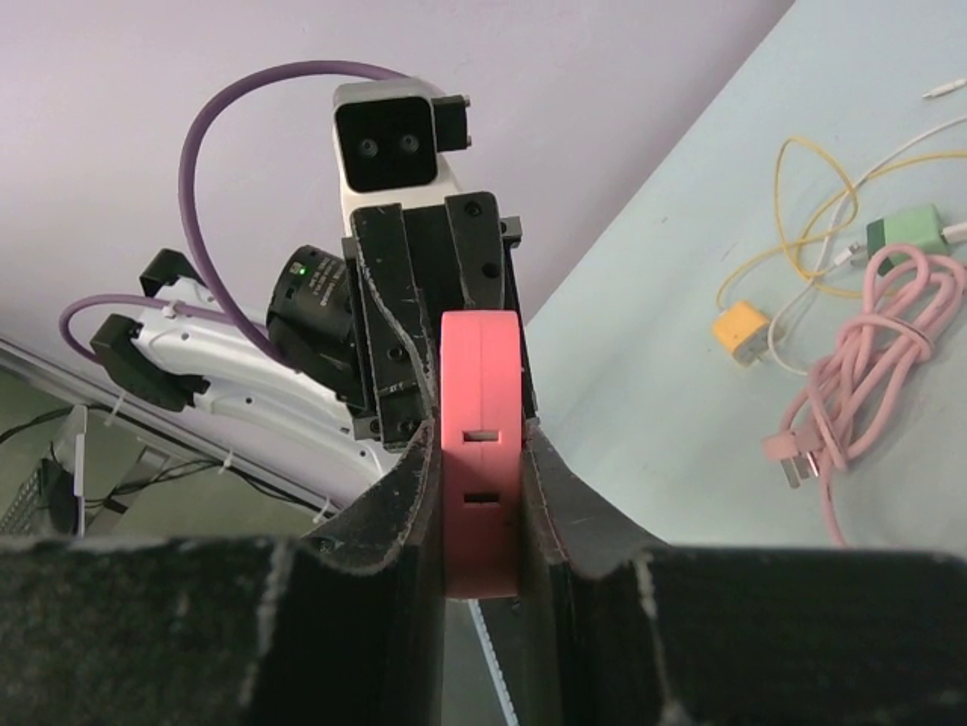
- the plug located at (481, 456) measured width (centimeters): 1.5
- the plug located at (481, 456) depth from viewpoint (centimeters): 11.9
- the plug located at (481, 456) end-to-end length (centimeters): 5.9
